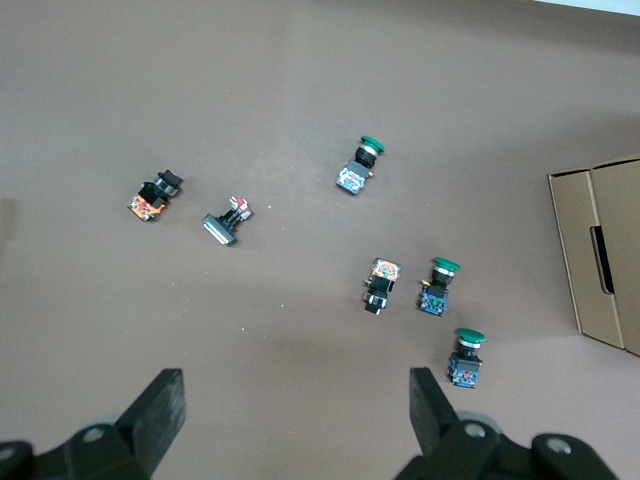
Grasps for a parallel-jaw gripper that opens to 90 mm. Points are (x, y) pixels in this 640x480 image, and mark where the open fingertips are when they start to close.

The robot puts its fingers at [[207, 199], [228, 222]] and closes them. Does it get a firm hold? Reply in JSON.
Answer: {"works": false, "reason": "finger_hits_object"}

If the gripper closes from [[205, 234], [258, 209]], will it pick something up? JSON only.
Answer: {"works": true}

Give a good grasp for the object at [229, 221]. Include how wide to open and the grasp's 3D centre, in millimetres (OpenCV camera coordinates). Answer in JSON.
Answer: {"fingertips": [[221, 207], [242, 230]], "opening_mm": 45, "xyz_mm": [-130, -33, 557]}

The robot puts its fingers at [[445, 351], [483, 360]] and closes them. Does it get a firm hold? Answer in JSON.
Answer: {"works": true}

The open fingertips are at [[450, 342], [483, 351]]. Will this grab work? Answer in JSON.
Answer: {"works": true}

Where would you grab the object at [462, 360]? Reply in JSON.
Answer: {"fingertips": [[445, 354], [482, 357]]}

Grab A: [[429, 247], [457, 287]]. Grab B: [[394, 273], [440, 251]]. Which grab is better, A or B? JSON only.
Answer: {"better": "A", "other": "slips"}

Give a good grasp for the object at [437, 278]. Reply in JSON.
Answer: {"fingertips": [[414, 266], [459, 300]]}

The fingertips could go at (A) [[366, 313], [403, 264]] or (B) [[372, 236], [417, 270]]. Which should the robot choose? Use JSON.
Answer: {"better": "A", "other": "misses"}

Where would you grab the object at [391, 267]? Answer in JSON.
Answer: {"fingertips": [[361, 279], [396, 292]]}

